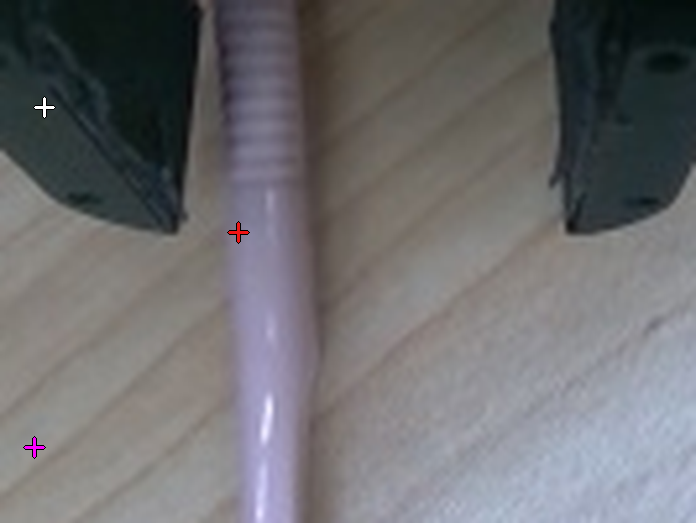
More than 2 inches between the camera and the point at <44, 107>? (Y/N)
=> Y
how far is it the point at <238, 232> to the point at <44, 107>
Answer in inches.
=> 1.4 inches
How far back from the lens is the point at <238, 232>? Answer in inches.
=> 4.5 inches
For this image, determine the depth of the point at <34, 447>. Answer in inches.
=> 4.8 inches
